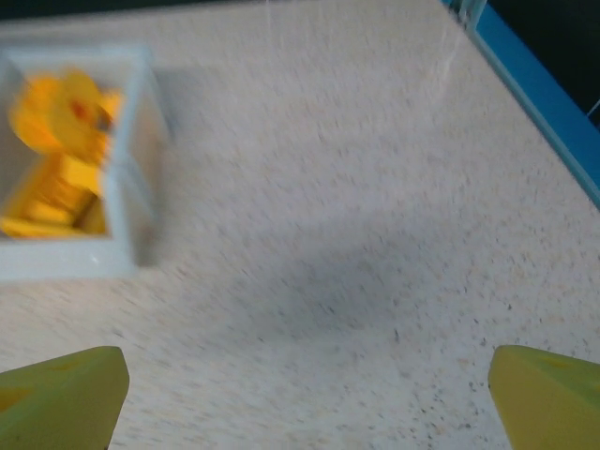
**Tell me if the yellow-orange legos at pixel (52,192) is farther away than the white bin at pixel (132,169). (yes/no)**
Yes.

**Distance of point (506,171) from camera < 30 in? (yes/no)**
Yes.

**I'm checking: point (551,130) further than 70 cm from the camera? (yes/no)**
No.

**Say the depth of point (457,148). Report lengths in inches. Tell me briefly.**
The depth of point (457,148) is 13.5 in.

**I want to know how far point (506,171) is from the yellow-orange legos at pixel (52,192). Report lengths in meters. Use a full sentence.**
A straight line from point (506,171) to the yellow-orange legos at pixel (52,192) would be 0.381 m long.

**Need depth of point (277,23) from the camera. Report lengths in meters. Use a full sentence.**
The estimated depth of point (277,23) from the camera is 0.451 m.

